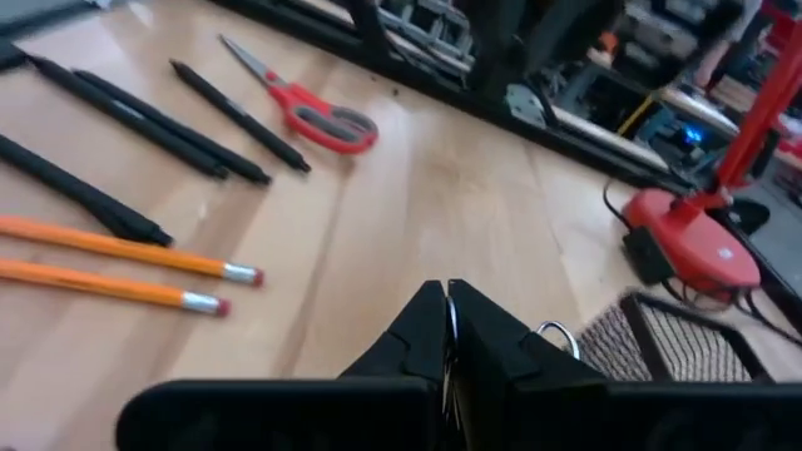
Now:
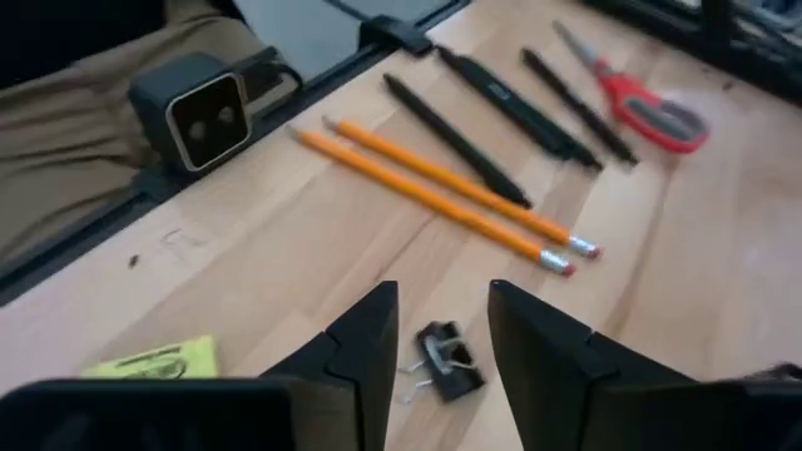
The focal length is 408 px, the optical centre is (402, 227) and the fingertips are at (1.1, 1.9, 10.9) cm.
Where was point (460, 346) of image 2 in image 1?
out of view
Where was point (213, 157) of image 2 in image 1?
out of view
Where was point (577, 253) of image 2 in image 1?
[239, 283]
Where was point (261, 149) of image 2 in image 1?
out of view
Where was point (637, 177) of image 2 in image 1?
[311, 184]
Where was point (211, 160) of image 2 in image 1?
out of view
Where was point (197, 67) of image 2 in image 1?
out of view
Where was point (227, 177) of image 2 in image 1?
out of view
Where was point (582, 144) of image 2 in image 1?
[243, 159]
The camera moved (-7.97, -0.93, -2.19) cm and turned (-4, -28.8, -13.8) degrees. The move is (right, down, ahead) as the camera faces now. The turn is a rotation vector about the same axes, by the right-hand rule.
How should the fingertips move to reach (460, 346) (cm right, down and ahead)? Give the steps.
Match in image 1: out of view, so can't triangulate
Estimated depth ~ 18.9 cm
Right of the camera = (x - centre x) * depth / focal length = (460 - 402) * 18.9 / 408 = 2.7 cm
Down from the camera = (y - centre y) * depth / focal length = (346 - 227) * 18.9 / 408 = 5.5 cm
Offset = (right, down, depth) - fingertips = (2.7, 5.5, 18.9) - (1.1, 1.9, 10.9) = (1.6, 3.6, 8.0) cm
Between the fingers? no
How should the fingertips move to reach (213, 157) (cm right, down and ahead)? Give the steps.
Match in image 1: out of view, so can't triangulate
Estimated depth ~ 21.6 cm
Right of the camera = (x - centre x) * depth / focal length = (213 - 402) * 21.6 / 408 = -10.0 cm
Down from the camera = (y - centre y) * depth / focal length = (157 - 227) * 21.6 / 408 = -3.7 cm
Offset = (right, down, depth) - fingertips = (-10.0, -3.7, 21.6) - (1.1, 1.9, 10.9) = (-11.1, -5.6, 10.7) cm
Between the fingers? no
